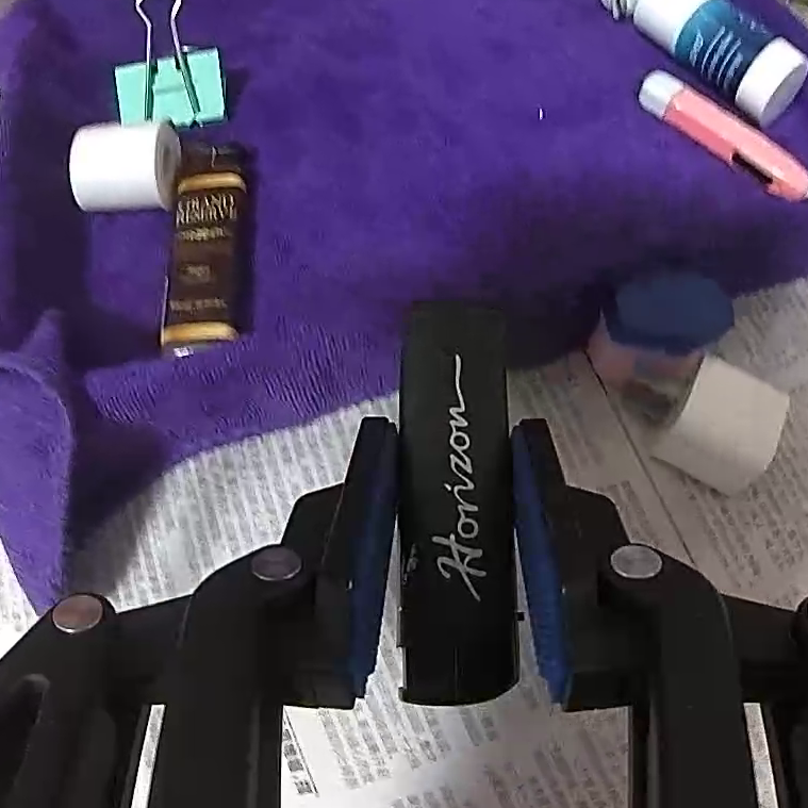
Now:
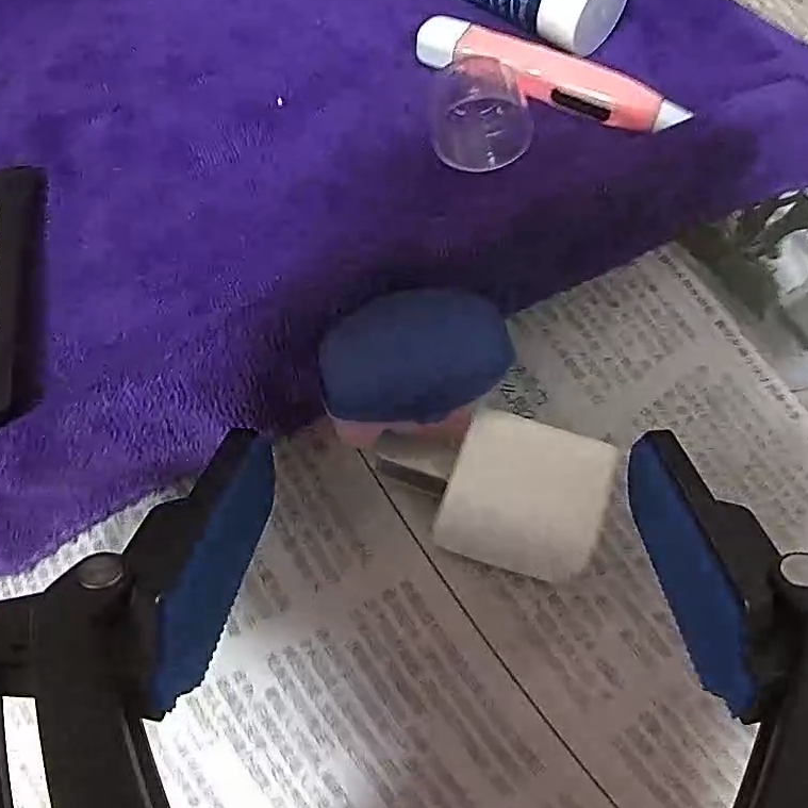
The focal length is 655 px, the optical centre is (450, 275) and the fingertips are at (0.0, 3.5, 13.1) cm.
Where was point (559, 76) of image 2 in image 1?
[740, 141]
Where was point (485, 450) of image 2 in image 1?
[712, 382]
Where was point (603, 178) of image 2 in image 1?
[764, 226]
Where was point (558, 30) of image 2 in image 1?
[752, 104]
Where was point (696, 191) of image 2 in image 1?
out of view
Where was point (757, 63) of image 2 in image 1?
out of view
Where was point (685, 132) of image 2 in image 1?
out of view
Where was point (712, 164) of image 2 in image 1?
out of view
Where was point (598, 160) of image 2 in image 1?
[762, 212]
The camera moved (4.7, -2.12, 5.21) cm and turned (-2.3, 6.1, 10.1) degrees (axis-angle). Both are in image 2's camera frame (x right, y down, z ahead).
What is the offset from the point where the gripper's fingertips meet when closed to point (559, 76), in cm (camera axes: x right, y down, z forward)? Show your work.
In image 1: (740, 141)
Lens distortion: too large to triangulate
Depth ≈ 18.6 cm
Right of the camera ≈ 3.2 cm
Down from the camera ≈ -5.9 cm
From the fingertips = (right, down, depth) - fingertips = (3.2, -5.9, 18.6) - (0.0, 3.5, 13.1) = (3.2, -9.4, 5.5) cm
Is that point where the fingertips would close? no
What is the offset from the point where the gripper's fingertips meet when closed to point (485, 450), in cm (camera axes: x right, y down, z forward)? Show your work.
In image 1: (712, 382)
Lens distortion: too large to triangulate
Depth ≈ 11.2 cm
Right of the camera = (x - centre x) · depth / focal length = (485 - 450) · 11.2 / 655 = 0.6 cm
Down from the camera = (y - centre y) · depth / focal length = (450 - 275) · 11.2 / 655 = 3.0 cm
From the fingertips = (right, down, depth) - fingertips = (0.6, 3.0, 11.2) - (0.0, 3.5, 13.1) = (0.6, -0.5, -1.9) cm
Is that point where the fingertips would close? yes
